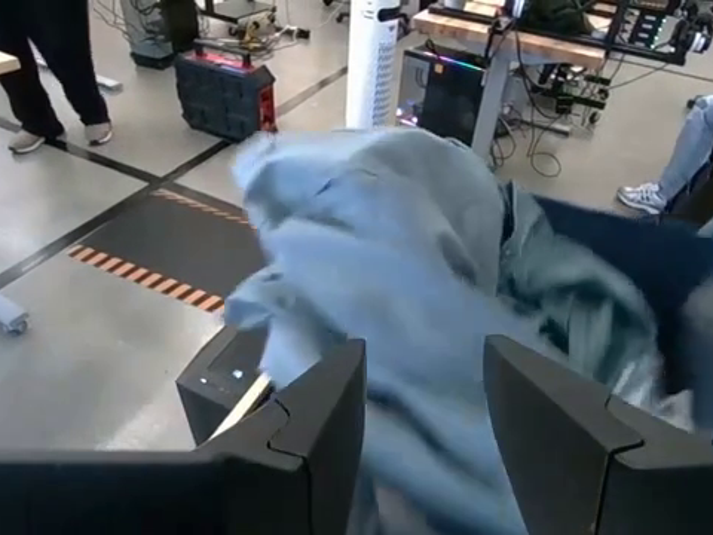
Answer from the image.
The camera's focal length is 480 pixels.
front-most of point (5,360), point (440,78) - Point (5,360).
front-most of point (115,410), point (104,189) - Point (115,410).
front-most of point (263,51), point (15,45) - Point (15,45).
point (444,49) z-depth - 7 feet.
spatial distance point (115,410) to point (444,49) - 7 feet.
